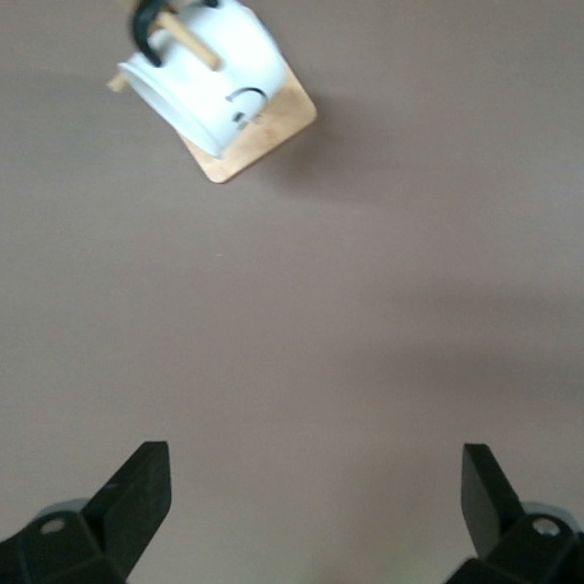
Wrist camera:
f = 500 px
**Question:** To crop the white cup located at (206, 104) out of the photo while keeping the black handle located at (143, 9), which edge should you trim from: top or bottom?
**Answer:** bottom

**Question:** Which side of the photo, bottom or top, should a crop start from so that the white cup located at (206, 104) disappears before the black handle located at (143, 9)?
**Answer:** bottom

